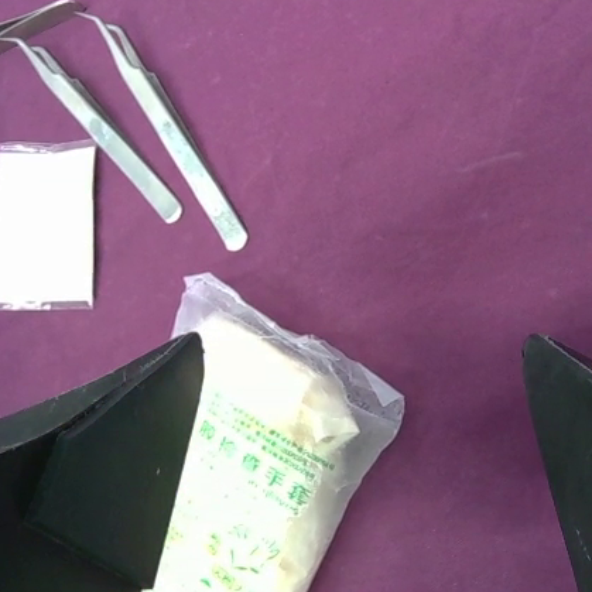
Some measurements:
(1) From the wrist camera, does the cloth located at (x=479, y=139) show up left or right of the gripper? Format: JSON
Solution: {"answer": "right"}
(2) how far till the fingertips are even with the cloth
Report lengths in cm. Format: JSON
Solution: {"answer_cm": 6.5}
